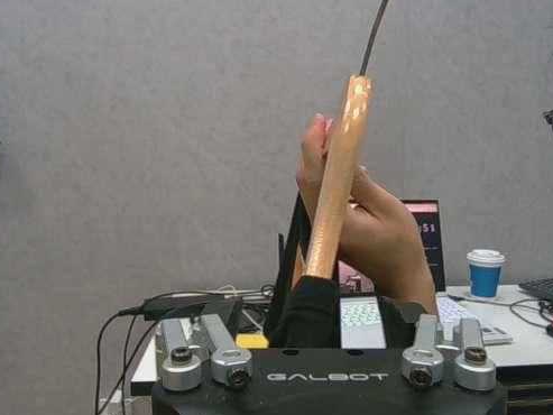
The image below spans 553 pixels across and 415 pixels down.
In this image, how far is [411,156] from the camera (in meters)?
1.036

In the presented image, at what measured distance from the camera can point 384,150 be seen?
1027 mm

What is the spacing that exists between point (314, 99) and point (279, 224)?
0.338 metres

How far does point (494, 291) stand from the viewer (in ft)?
3.114

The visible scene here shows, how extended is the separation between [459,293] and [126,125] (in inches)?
37.37

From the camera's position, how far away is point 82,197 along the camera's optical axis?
96.8 cm

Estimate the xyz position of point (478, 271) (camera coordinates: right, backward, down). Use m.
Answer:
(0.503, -0.947, 0.160)

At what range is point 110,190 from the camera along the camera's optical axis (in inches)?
38.26

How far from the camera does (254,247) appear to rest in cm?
101.5

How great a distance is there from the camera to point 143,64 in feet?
3.107

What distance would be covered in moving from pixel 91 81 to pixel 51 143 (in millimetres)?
177

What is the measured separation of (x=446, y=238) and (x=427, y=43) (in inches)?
21.25

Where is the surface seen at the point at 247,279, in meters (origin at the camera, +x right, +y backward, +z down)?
(-0.073, -1.020, 0.186)

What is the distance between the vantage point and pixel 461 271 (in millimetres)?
1090

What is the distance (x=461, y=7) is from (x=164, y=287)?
1.088 meters

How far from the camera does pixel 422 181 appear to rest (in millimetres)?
1047

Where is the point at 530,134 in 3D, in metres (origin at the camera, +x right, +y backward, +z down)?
(0.729, -1.068, -0.211)

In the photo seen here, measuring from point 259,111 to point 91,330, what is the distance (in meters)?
0.694
